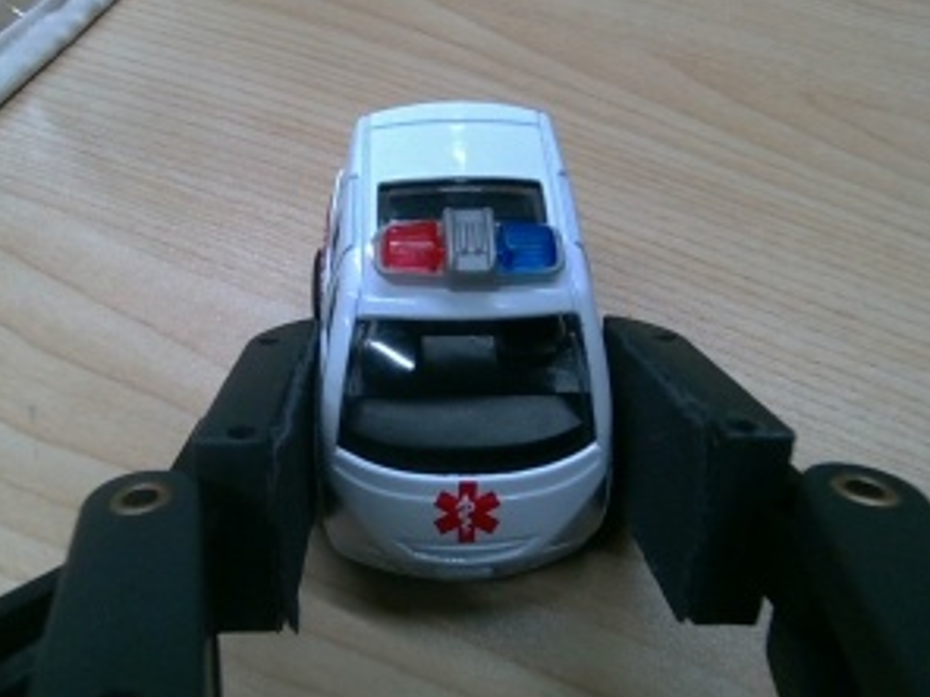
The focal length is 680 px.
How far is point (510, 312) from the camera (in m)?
0.08
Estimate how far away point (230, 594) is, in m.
0.07
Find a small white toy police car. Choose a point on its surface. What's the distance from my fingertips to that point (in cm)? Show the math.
Where the fingertips would meet: pixel (457, 375), depth ≈ 11.2 cm
Small white toy police car: pixel (463, 387), depth ≈ 8.3 cm
Ahead = object depth − fingertip depth = 8.3 − 11.2 = -2.9 cm
Right of the fingertips ≈ -0.2 cm
Down from the fingertips ≈ -0.1 cm
Total distance = √(ahead² + right² + down²) = √((-2.9)² + (-0.2)² + (-0.1)²) = 2.9 cm
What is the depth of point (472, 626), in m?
0.10
